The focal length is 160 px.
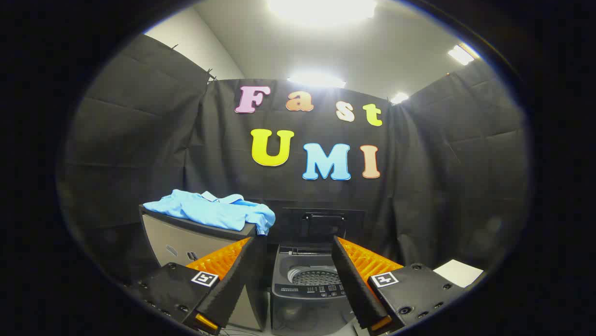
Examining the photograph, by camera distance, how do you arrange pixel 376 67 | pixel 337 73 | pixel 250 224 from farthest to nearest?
pixel 337 73 → pixel 376 67 → pixel 250 224

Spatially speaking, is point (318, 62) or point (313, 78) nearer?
point (318, 62)

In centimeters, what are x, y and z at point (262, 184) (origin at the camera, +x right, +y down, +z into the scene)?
(-25.8, 13.6, 110.6)

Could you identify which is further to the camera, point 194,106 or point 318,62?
point 318,62

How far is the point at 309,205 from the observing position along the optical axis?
111.7 centimetres

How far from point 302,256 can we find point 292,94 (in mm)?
1337

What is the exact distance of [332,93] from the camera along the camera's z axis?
4.129ft

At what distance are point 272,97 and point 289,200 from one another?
3.162 feet

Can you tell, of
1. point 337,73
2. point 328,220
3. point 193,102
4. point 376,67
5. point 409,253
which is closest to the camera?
point 328,220

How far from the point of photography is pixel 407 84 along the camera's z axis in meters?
1.905

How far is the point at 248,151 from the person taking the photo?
112.2 cm

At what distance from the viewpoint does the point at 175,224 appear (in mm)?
292

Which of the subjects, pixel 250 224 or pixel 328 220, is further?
pixel 328 220

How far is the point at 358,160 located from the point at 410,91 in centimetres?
253.3

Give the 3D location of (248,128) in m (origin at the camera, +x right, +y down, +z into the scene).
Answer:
(-0.381, -0.355, 1.136)

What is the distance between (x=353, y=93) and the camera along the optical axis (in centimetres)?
127.0

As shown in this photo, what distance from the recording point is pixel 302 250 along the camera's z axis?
62.3 cm

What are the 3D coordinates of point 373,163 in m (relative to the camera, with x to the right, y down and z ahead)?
(0.630, -0.046, 1.193)

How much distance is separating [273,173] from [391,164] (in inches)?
38.02

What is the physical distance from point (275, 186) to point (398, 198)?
965 millimetres

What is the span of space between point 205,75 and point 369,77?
250.6 cm

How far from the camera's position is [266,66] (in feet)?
6.881

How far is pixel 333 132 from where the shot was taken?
1.205m
